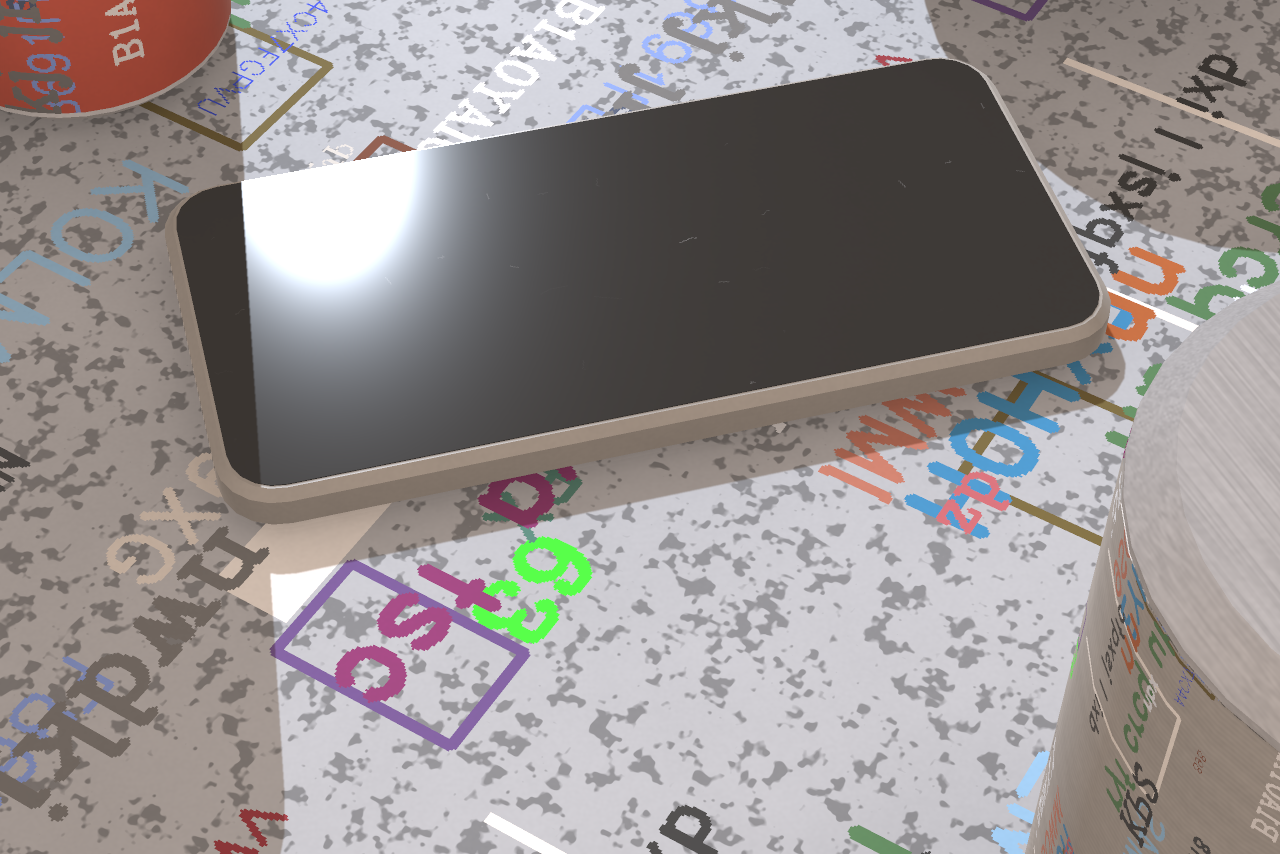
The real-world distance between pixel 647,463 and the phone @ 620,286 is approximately 3.1 cm.
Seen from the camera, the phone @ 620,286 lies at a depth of 38.9 cm.
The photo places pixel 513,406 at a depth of 37.2 cm.
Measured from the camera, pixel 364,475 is 36.4 cm away.
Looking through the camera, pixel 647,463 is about 37.6 cm away.
